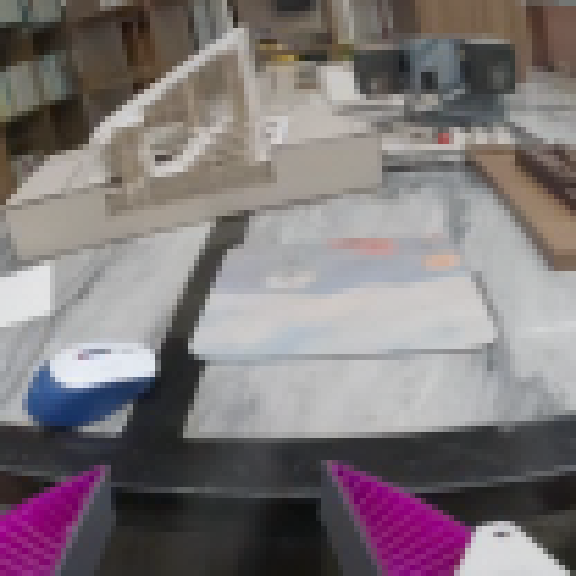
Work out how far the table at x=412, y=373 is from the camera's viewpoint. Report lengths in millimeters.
around 346 millimetres

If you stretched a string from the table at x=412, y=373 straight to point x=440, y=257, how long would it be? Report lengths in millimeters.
around 189 millimetres

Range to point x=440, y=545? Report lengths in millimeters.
around 103 millimetres

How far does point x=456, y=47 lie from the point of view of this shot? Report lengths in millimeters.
around 792 millimetres

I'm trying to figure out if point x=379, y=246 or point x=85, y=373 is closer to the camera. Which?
point x=85, y=373

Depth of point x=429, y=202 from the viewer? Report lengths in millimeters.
around 642 millimetres

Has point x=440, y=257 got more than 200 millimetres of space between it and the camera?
yes

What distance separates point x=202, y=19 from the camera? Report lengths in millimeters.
around 6290 millimetres

